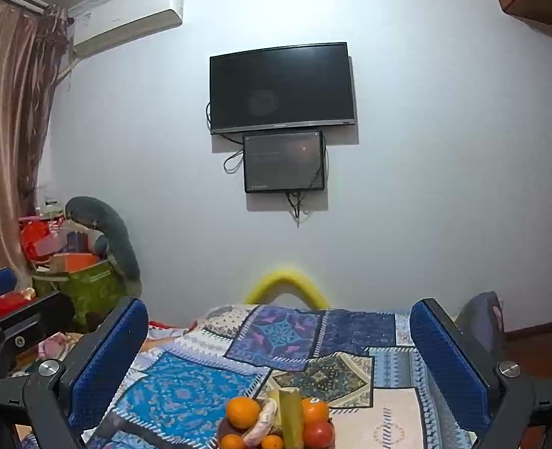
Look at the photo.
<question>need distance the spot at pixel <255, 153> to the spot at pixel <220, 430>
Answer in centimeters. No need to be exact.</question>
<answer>127 centimeters</answer>
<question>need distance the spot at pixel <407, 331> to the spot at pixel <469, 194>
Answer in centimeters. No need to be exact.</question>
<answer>104 centimeters</answer>
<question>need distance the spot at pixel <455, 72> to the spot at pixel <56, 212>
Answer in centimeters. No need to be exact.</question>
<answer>258 centimeters</answer>
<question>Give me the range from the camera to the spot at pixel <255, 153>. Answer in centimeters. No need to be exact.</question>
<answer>151 centimeters</answer>
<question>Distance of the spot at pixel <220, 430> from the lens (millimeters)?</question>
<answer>448 millimeters</answer>
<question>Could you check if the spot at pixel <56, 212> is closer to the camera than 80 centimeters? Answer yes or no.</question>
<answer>no</answer>
